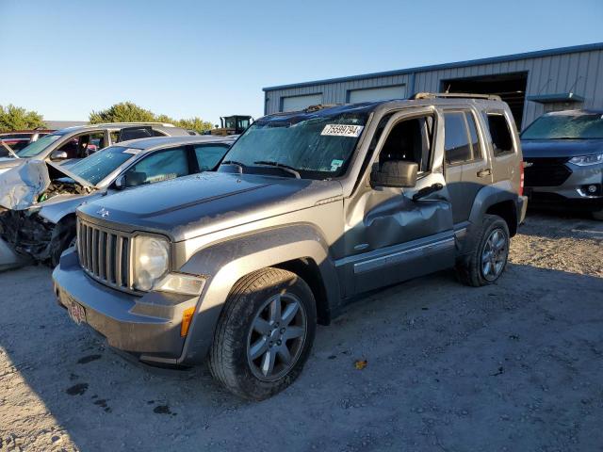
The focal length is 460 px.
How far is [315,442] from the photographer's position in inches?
103

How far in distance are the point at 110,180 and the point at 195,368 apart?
12.7 ft

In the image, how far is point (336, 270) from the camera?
3326 millimetres

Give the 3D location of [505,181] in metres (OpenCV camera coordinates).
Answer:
(2.23, -0.49, 5.06)

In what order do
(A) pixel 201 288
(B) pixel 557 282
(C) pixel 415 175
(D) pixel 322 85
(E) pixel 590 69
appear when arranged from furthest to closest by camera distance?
(D) pixel 322 85
(E) pixel 590 69
(B) pixel 557 282
(C) pixel 415 175
(A) pixel 201 288

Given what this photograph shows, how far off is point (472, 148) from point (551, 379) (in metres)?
2.33

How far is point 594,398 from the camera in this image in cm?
297

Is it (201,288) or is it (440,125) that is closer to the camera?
(201,288)

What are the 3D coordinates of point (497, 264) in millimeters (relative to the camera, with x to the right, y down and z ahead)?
(2185, 426, 5172)

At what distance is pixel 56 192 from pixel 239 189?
3747 mm

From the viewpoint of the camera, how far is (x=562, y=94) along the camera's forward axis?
13930mm

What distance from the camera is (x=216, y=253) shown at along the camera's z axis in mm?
2688

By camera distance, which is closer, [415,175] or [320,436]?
[320,436]

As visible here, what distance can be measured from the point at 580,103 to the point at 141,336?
53.2ft

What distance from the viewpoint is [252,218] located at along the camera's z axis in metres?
2.91

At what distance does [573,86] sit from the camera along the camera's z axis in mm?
14680

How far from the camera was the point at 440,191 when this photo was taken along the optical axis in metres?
4.17

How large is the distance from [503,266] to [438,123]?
2.06m

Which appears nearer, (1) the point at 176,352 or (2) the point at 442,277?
(1) the point at 176,352

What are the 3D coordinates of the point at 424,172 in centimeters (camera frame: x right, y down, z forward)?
(109, -47, 410)

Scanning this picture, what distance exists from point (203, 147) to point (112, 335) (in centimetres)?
441

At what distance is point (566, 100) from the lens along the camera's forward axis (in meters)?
14.6

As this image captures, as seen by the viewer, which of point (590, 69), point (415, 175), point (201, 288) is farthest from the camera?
point (590, 69)
